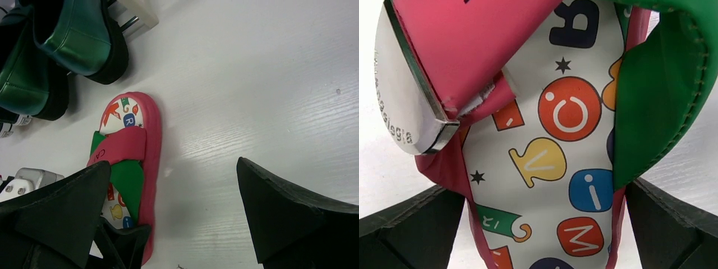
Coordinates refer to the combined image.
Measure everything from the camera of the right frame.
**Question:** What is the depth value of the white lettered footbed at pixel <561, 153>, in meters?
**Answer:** Around 0.124 m.

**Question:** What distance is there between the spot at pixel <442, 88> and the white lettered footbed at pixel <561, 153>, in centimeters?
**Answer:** Straight line: 6.0 cm.

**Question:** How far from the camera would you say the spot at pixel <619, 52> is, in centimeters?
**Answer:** About 11.4 cm.

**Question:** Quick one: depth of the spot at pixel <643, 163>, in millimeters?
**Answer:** The spot at pixel <643, 163> sits about 105 mm away.

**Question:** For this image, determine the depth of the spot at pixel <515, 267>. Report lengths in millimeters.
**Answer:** It's about 142 mm away.

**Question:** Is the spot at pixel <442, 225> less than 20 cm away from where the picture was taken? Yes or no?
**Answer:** Yes.

